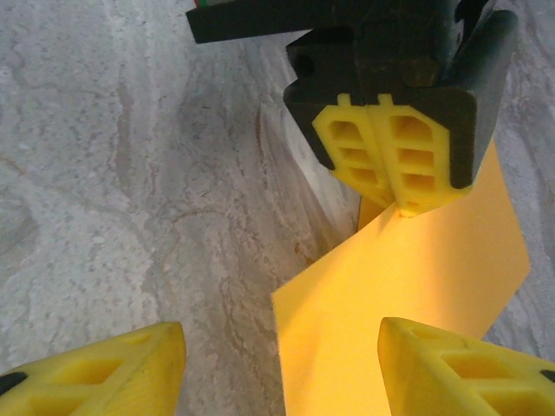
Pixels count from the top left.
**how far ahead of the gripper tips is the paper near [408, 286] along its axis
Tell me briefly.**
38 millimeters from the fingertips.

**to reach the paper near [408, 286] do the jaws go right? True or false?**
True

